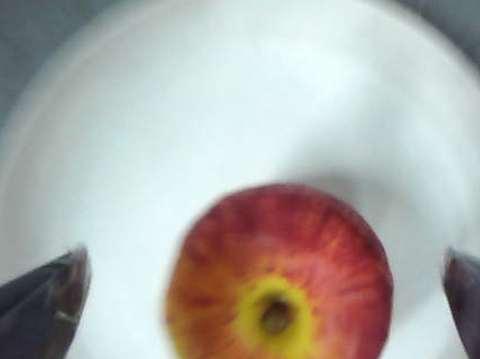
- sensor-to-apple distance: 5.3 in
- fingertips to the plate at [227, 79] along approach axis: 3.4 in
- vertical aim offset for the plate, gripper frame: up: 1.2 in
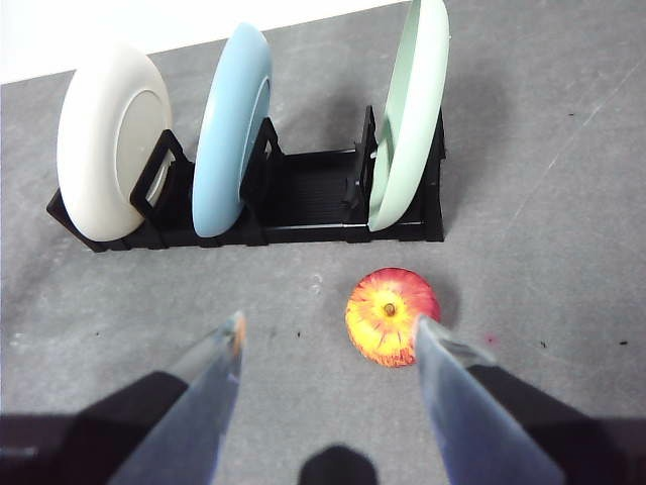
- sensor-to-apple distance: 12.8 in
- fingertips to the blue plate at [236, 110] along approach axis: 9.5 in
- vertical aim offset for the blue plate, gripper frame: up: 1.6 in
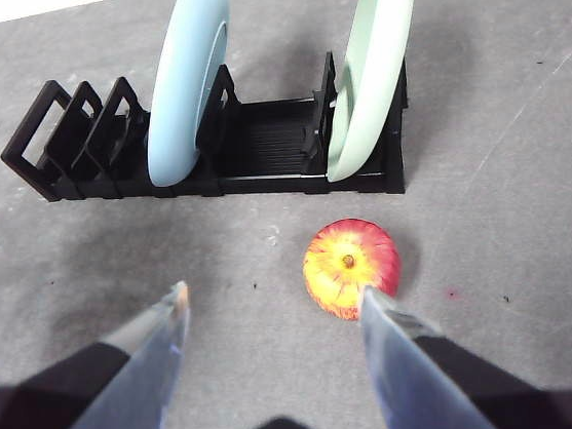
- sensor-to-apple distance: 12.7 in
